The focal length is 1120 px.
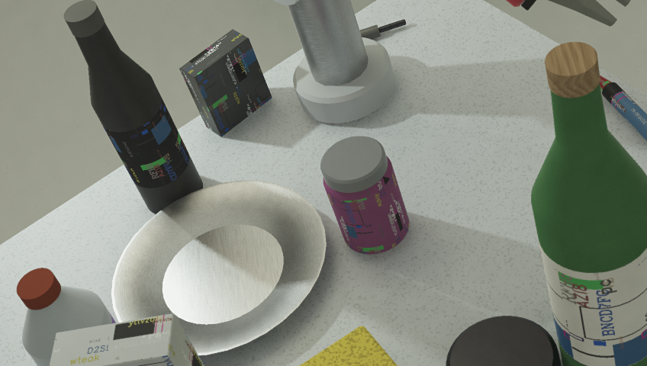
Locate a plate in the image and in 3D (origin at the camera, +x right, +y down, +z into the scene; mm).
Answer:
(223, 262), at (-92, 73, 1028)

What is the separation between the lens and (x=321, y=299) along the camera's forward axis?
0.972m

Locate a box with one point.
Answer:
(226, 82)

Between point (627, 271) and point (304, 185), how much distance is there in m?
0.411

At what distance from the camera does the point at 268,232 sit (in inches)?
40.89

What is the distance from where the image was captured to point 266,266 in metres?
1.010

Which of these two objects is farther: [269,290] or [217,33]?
[217,33]

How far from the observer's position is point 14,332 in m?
1.041

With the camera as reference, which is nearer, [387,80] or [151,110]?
[151,110]

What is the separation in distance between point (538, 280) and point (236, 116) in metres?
0.384

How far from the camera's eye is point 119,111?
100.0 cm

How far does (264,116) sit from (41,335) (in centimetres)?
39.6

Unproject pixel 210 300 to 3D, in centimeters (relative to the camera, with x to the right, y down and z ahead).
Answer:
(-10.1, 10.4, 100.0)

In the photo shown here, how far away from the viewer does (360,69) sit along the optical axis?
110.9 cm

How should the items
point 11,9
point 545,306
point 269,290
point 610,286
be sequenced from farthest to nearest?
point 11,9 → point 269,290 → point 545,306 → point 610,286

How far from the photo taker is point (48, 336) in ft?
2.774

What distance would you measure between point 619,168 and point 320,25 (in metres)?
0.433

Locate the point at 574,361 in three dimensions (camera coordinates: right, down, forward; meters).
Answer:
(0.183, 0.131, 0.821)

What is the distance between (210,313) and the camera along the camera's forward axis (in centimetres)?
98.9
